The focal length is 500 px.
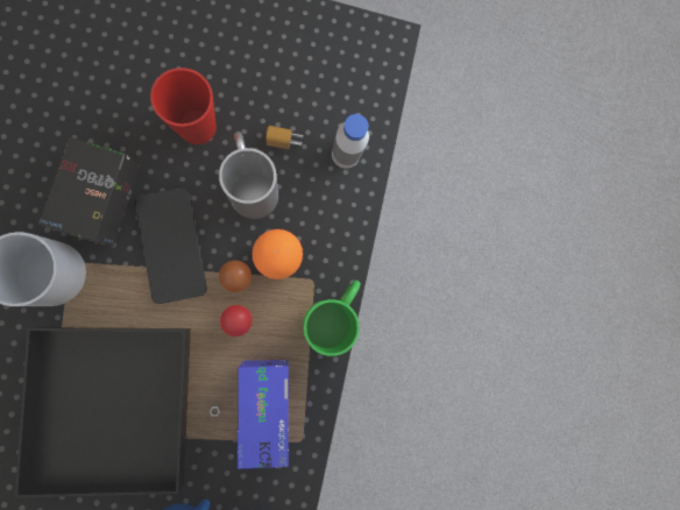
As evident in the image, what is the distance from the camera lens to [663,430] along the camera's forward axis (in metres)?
1.587

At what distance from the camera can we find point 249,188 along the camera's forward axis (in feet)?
2.321

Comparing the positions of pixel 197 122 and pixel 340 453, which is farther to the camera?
pixel 340 453

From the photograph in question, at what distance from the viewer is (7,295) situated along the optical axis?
2.022ft

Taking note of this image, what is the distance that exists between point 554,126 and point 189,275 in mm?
1420

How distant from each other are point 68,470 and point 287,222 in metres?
0.434

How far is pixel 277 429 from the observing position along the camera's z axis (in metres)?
0.609

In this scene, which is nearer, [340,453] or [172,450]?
[172,450]

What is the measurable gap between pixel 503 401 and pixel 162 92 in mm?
1349

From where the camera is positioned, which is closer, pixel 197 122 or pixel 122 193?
pixel 197 122

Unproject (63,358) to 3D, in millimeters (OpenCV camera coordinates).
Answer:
(-367, 137, 660)

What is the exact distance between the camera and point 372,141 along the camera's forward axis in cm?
73.7

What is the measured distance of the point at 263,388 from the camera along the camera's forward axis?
0.612 meters

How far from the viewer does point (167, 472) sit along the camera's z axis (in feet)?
2.160

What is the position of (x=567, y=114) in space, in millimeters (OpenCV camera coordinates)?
(766, -472, 1665)

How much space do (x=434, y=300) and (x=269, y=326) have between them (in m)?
0.950

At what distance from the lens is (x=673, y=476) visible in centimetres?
157.5
